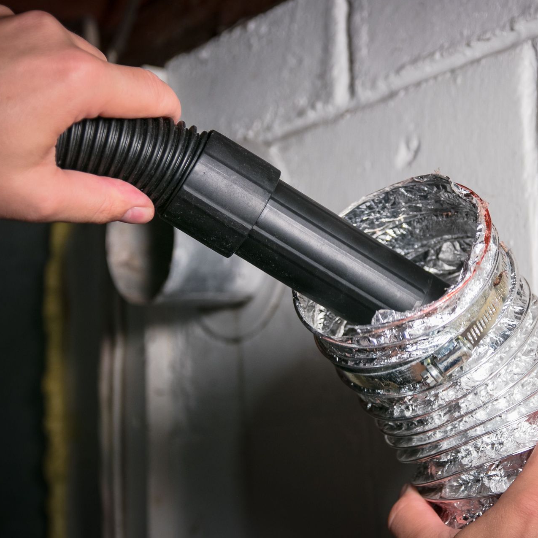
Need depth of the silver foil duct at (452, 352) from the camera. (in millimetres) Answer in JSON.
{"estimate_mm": 395}
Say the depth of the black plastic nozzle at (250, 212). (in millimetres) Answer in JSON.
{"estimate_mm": 384}
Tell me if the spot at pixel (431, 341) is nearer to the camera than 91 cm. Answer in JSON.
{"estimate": true}
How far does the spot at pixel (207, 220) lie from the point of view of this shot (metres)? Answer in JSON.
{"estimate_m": 0.382}
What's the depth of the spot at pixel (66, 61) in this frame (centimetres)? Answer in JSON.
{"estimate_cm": 34.6}
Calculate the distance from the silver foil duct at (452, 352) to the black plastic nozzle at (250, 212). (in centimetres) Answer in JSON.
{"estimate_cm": 12.2}
